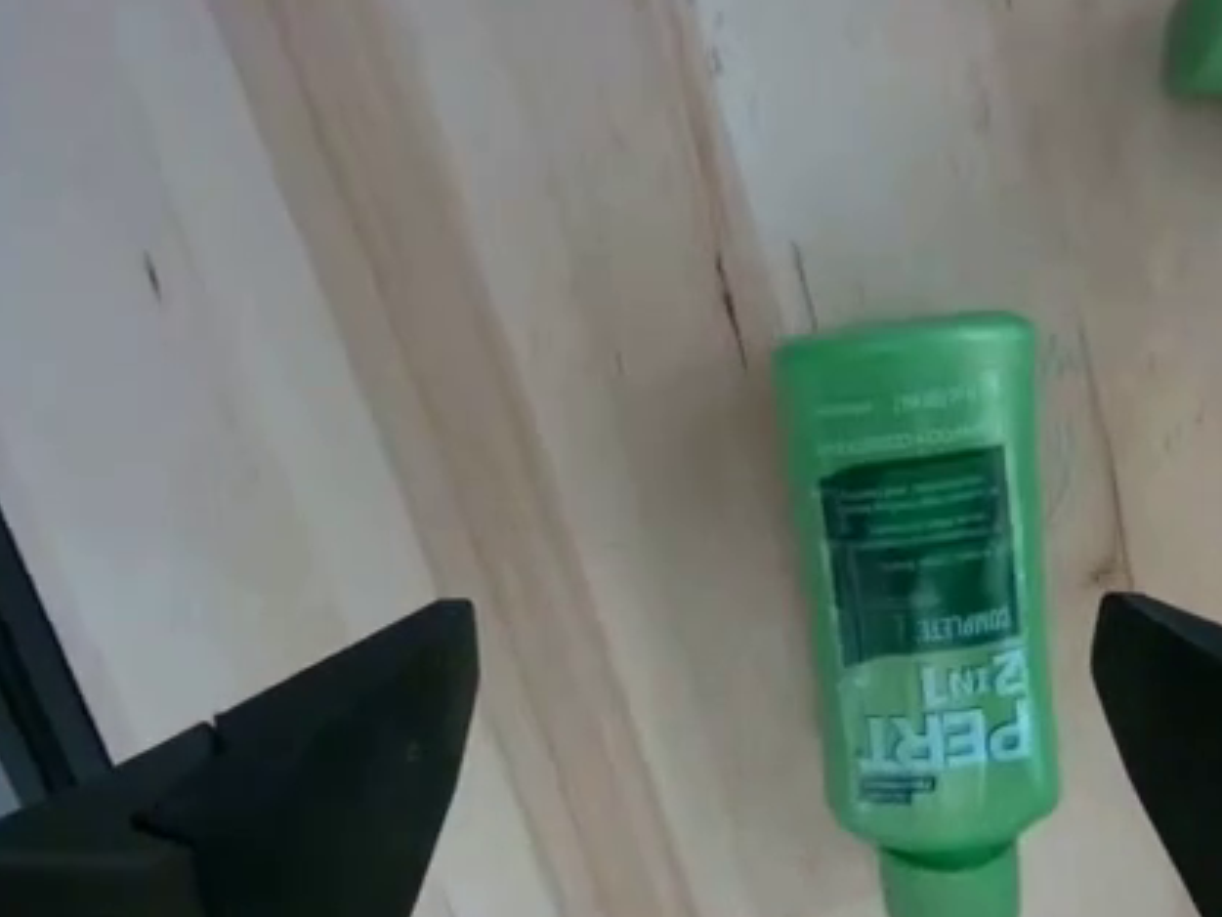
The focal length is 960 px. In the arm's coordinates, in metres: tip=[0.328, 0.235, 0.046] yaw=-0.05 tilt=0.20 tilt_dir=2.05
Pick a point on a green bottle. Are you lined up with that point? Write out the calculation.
Green bottle: pixel (924, 616)
Spot straight below the gripper: (816, 583)
Error right in the image ≈ 0.015 m
Error up in the image ≈ -0.003 m
Image right, in the arm's axes = (cos(yaw), sin(yaw)) = (cos(-0.05), sin(-0.05)) = (0.999, -0.050)
Image up, in the arm's axes = (-sin(yaw), cos(yaw)) = (0.050, 0.999)
Move = error right * image right + error up * image up = 0.015 * (0.999, -0.050) + (-0.003) * (0.050, 0.999) = (0.015, -0.004) m
Target = tip + move = (0.328, 0.235) + (0.015, -0.004) = (0.343, 0.231) m
Length of the move = sqrt(0.015^2 + (-0.004)^2) = 0.016 m
Lined up (within 0.02 m)? 0.016 < 0.02, so yes
